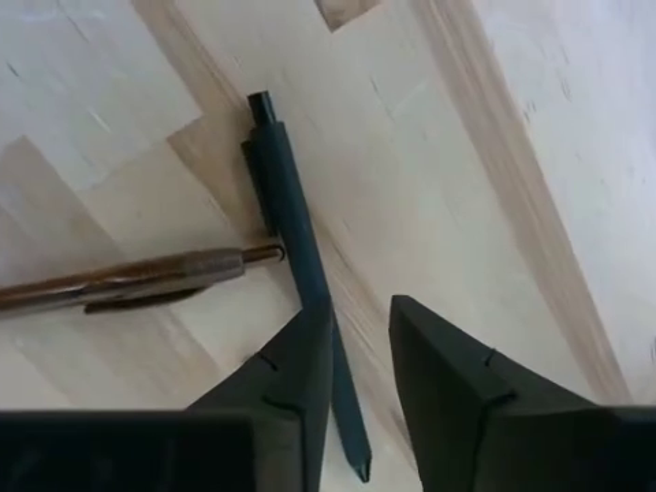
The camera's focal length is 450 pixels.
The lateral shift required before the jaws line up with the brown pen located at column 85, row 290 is 0.08m left.
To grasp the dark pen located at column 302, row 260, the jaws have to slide left.
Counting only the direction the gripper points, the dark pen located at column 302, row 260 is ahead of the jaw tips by 0.04m.
